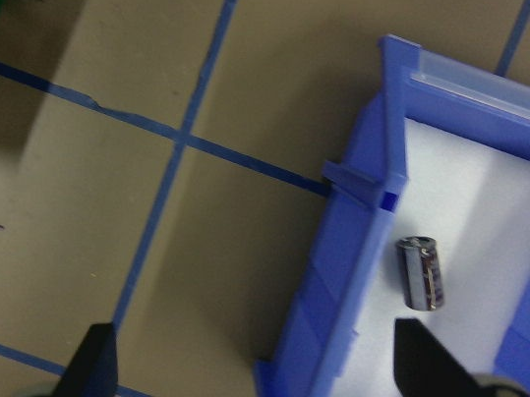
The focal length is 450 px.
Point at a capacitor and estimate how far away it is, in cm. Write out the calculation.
Location: (419, 266)
Endpoints: (414, 236), (426, 309)
Apparent size = √((426 − 414)² + (309 − 236)²) = 74 px
True size ≈ 6.0 cm
Distance from the camera = focal length × true size / apparent size = 450 × 6.0 / 74 = 36.5 cm
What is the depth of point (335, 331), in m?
0.29
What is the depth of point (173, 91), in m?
0.39
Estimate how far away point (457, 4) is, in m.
0.38
